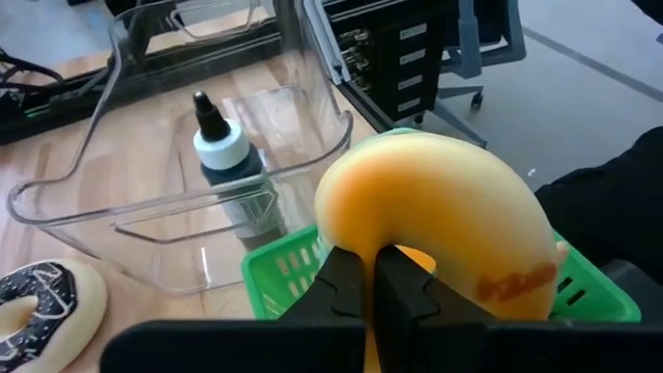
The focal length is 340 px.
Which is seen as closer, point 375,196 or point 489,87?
point 375,196

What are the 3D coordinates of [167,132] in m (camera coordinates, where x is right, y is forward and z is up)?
(-0.178, 0.355, 0.061)

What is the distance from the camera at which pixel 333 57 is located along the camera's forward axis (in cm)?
37.9

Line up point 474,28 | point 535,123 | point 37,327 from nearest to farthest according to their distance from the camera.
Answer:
1. point 37,327
2. point 474,28
3. point 535,123

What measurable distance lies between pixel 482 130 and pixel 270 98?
4.517 feet

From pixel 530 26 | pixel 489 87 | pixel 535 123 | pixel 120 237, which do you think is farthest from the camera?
pixel 530 26

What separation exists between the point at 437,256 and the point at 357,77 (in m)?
0.476

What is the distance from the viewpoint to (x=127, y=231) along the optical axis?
15.9 centimetres

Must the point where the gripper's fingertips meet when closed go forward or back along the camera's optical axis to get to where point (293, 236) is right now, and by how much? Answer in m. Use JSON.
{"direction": "forward", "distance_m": 0.073}

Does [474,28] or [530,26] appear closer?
[474,28]

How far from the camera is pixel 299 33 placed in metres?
0.381

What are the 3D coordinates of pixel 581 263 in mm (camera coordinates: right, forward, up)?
(116, 156, -35)

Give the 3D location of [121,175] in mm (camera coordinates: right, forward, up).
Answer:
(-203, 317, 13)

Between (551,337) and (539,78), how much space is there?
2.089m

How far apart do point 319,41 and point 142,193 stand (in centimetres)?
23.8

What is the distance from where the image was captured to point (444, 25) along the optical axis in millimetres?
509

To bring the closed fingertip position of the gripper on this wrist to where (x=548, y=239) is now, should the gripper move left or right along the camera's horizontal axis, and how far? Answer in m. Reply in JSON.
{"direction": "right", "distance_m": 0.051}

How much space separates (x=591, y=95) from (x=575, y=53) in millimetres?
409

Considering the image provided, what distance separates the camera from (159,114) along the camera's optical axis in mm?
377

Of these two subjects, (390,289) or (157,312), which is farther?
(157,312)

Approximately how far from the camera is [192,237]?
17.7 cm

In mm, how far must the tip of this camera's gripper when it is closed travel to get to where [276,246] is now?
83

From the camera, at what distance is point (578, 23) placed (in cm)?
206.2

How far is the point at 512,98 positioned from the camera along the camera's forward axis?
64.79 inches

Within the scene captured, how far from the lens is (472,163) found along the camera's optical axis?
9.3 cm

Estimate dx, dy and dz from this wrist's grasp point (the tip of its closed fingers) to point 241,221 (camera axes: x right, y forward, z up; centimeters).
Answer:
(-6.2, 7.8, 0.1)

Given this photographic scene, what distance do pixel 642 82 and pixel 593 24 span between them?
63.3 centimetres
